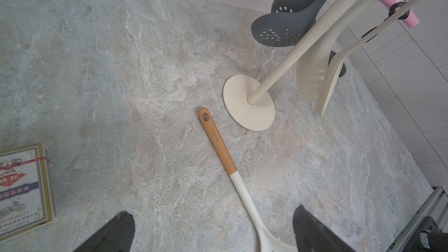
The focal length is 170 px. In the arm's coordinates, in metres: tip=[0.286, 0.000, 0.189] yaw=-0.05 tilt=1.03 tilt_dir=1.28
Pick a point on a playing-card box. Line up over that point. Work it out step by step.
Playing-card box: pixel (11, 191)
Where the gripper would land: (166, 220)
Error right in the picture ≈ -0.167 m
Error up in the picture ≈ 0.024 m
Picture right, in the arm's axes = (cos(yaw), sin(yaw)) = (cos(-0.05), sin(-0.05)) = (0.999, -0.050)
Picture up, in the arm's axes = (-sin(yaw), cos(yaw)) = (0.050, 0.999)
Move = error right * picture right + error up * picture up = -0.167 * (0.999, -0.050) + 0.024 * (0.050, 0.999) = (-0.166, 0.032) m
Goal = tip + move = (0.286, 0.000) + (-0.166, 0.032) = (0.120, 0.032) m
Length of the move = sqrt((-0.166)^2 + 0.032^2) = 0.169 m
Lined up before moving (within 0.02 m)? 0.169 >= 0.02, so no
